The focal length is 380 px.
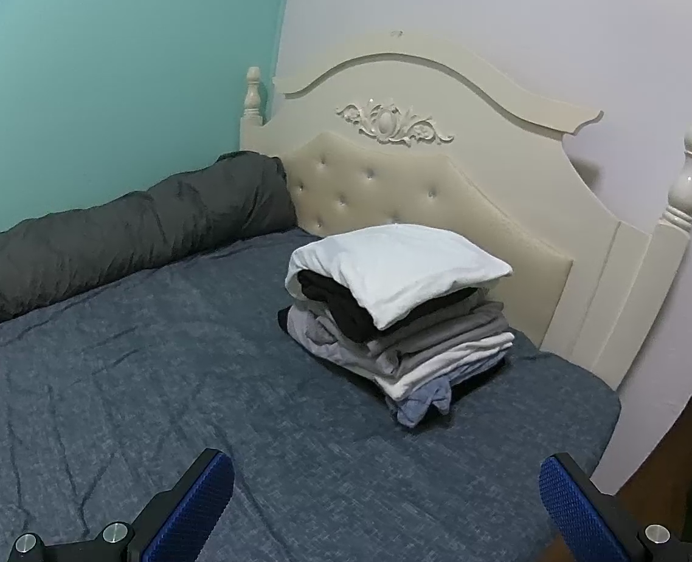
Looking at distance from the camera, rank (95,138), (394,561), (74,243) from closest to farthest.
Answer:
(394,561)
(74,243)
(95,138)

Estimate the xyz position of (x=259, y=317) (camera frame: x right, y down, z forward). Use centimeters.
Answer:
(-19.3, 7.8, 82.6)

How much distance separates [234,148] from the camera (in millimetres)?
1408

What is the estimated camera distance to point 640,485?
953 millimetres

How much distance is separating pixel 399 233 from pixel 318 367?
288 mm

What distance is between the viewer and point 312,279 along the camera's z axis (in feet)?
1.928

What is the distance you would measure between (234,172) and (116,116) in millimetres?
511

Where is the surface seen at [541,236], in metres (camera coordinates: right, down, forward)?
(0.394, -0.104, 0.695)

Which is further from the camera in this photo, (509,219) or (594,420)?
(509,219)

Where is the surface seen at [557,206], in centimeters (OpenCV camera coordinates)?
(41.2, -16.2, 65.4)

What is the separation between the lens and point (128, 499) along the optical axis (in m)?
0.400

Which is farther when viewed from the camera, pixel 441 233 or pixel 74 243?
pixel 74 243

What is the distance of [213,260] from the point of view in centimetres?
105.1

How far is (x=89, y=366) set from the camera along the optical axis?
63.2 cm

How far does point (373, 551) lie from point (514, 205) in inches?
27.03

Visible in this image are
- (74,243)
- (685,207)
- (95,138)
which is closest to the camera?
(685,207)

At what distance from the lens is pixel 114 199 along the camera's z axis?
1.040m

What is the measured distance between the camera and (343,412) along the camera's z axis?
1.910 ft

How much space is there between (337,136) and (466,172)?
41.3cm

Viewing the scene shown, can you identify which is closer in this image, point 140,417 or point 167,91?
point 140,417

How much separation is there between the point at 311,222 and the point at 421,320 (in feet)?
2.488

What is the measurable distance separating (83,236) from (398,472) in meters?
0.999

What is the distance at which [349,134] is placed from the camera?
3.274 ft
